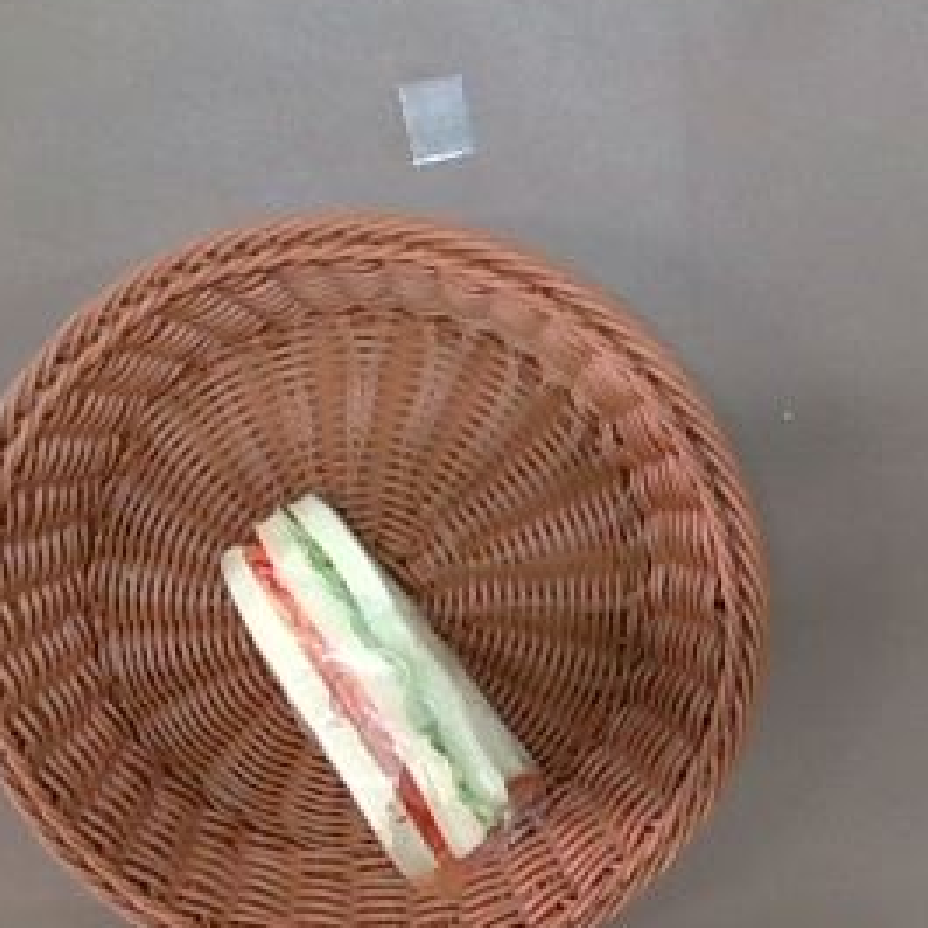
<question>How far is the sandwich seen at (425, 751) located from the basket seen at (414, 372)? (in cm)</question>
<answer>14.7</answer>
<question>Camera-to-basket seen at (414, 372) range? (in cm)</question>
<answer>51.5</answer>
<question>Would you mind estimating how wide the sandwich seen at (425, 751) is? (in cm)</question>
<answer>5.3</answer>
